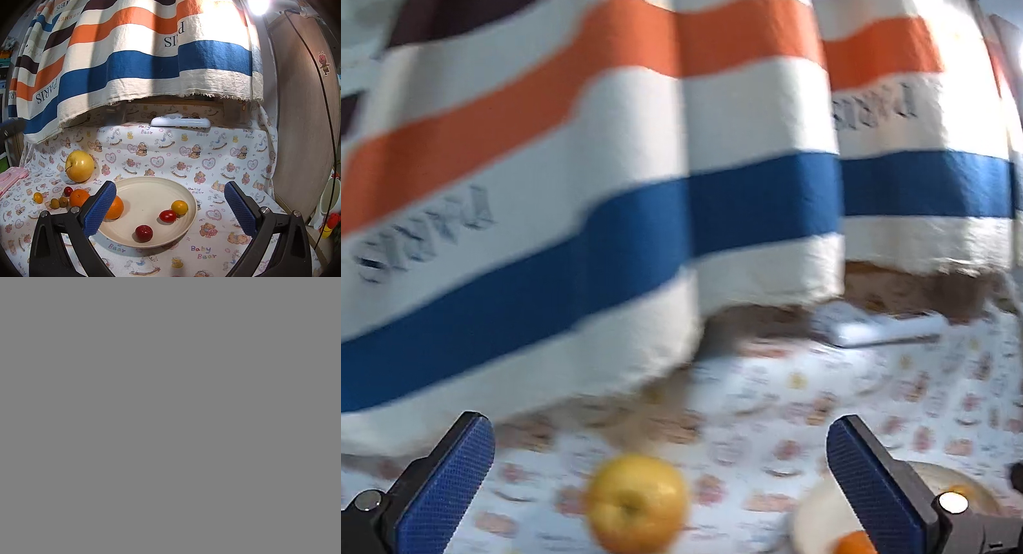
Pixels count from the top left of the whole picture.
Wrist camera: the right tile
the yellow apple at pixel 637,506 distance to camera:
26.4 cm.
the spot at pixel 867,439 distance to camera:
8.6 cm.
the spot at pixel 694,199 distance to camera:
29.8 cm.
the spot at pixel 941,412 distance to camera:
38.6 cm.
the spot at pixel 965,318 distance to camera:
40.1 cm.
